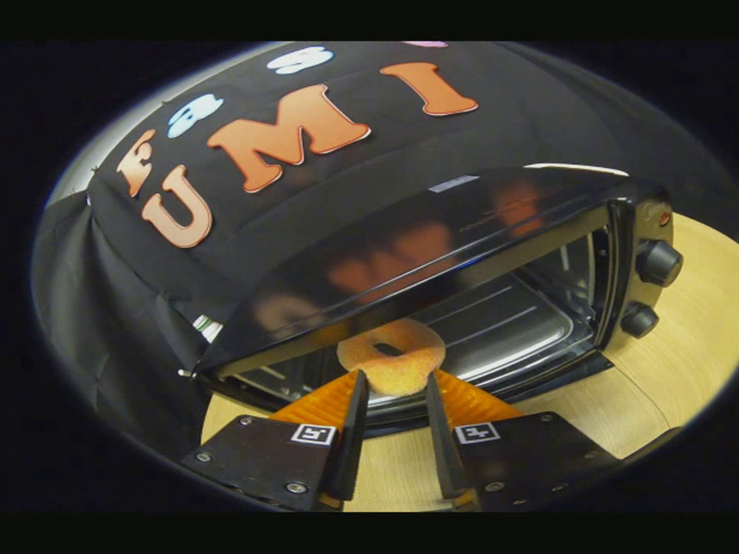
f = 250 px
1. Please identify which of the metal tray at x=513, y=322 and point x=323, y=118 is nearest the camera. Format: JSON
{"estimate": "metal tray at x=513, y=322"}
2. Does point x=373, y=419 fall at a range of less than 390 millimetres from the camera? Format: JSON
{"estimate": true}
3. quick q: point x=235, y=195 farther from cam than point x=523, y=147? Format: JSON
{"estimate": true}
4. Point x=196, y=371 is how far from the camera (millimetres)? Format: JSON
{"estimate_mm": 158}
5. Could you figure out which of point x=250, y=253 and point x=312, y=126 is farther away? Format: JSON
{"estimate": "point x=250, y=253"}
6. How far is point x=235, y=195 away from the metal tray at x=513, y=322 (millimetres)? Format: JSON
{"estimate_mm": 811}
